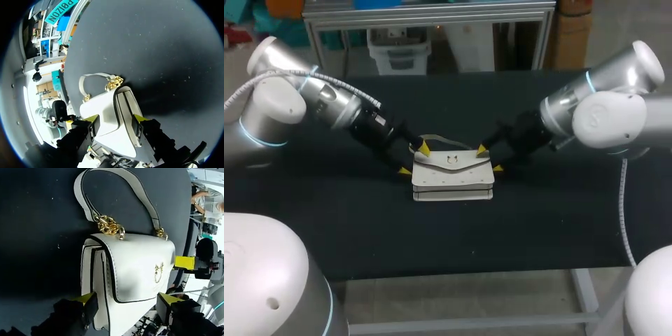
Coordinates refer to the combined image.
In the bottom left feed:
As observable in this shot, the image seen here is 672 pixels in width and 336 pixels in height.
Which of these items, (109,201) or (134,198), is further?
(134,198)

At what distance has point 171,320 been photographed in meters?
0.06

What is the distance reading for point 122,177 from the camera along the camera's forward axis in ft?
0.43

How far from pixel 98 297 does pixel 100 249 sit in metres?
0.05

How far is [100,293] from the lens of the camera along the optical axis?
0.330 feet

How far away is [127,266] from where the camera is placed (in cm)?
10.4

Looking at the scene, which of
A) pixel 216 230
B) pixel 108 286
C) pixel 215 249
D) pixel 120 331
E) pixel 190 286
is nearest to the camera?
pixel 108 286

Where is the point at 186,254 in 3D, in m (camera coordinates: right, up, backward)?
(0.719, -0.021, -0.901)

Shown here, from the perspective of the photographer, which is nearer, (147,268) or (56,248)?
(56,248)

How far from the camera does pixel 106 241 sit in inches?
3.88

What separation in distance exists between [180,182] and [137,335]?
4051mm

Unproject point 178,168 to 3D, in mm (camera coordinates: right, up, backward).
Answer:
(241, 331, -277)

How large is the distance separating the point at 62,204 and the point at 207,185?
192.94 inches

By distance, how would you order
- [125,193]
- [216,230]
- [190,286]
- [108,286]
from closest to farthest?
[108,286]
[125,193]
[216,230]
[190,286]

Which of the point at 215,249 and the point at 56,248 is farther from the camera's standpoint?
the point at 215,249

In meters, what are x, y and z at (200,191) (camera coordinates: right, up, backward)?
(1.199, 0.883, -1.017)

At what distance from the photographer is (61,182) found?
0.09m

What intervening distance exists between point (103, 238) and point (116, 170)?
0.10 metres

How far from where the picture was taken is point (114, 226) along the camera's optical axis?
0.384 feet

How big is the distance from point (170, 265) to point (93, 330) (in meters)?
0.21

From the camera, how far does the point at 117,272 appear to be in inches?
3.66

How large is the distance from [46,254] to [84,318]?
69mm

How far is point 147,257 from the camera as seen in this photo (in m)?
0.13
